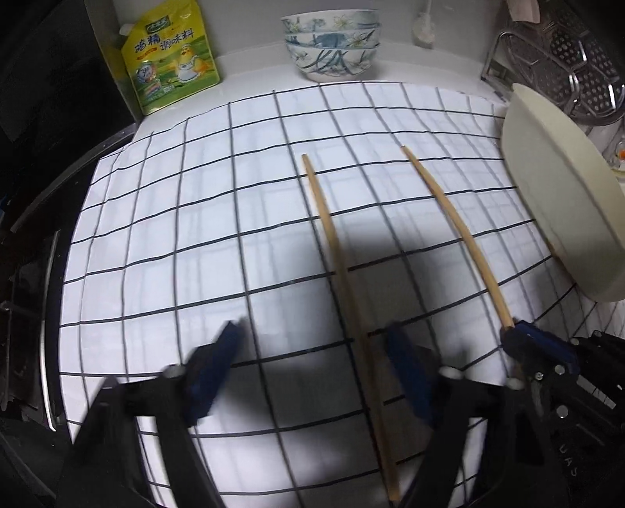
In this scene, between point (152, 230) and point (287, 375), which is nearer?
point (287, 375)

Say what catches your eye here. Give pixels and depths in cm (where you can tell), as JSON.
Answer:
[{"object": "checked cloth", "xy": [195, 235], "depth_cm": 14.8}, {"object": "cream bowl", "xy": [563, 203]}]

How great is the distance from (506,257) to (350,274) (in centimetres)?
12.6

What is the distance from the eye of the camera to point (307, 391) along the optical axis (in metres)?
0.109

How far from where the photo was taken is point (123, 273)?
0.444 ft

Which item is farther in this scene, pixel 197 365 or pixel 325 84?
pixel 325 84

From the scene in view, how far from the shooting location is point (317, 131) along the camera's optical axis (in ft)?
0.613

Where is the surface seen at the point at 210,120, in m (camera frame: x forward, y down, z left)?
(0.190, -0.140, 0.100)

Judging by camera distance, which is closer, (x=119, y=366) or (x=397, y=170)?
(x=119, y=366)

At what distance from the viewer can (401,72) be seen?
0.271 metres

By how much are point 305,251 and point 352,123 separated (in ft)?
0.451

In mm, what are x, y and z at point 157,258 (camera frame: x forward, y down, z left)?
(141, -2, 107)

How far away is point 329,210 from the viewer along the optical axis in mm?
152

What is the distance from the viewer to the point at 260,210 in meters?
0.154

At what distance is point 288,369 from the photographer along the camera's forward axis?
0.114m

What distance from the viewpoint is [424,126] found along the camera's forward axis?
0.196m

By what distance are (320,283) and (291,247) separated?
0.028m

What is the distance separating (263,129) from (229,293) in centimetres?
14.8
